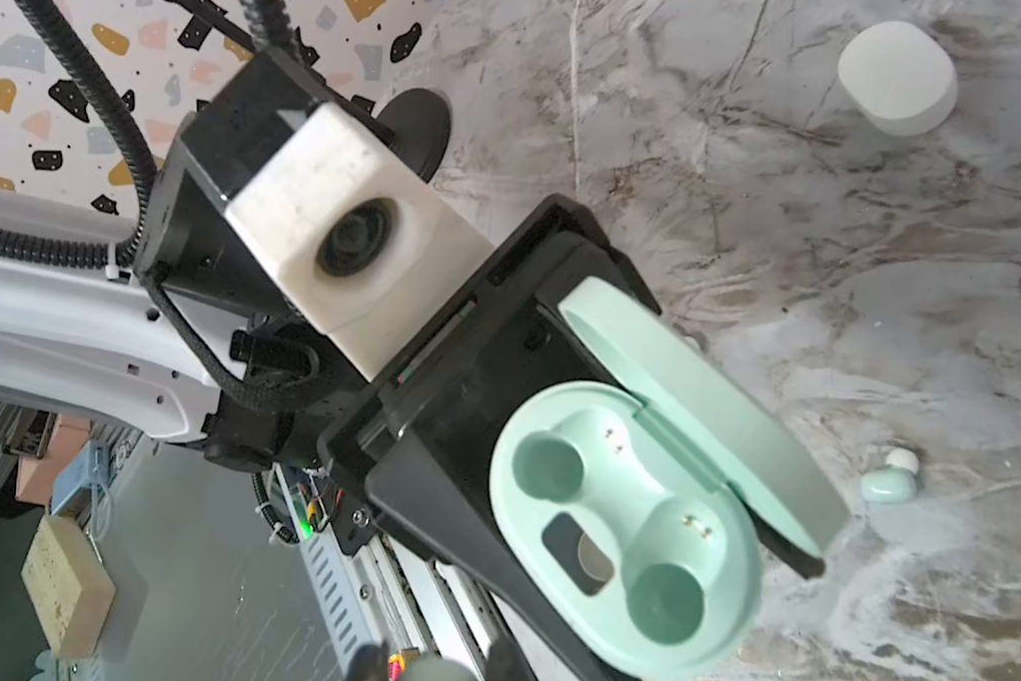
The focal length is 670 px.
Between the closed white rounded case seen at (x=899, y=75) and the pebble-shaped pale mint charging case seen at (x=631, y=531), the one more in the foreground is the pebble-shaped pale mint charging case.
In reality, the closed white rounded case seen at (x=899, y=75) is six centimetres wide.
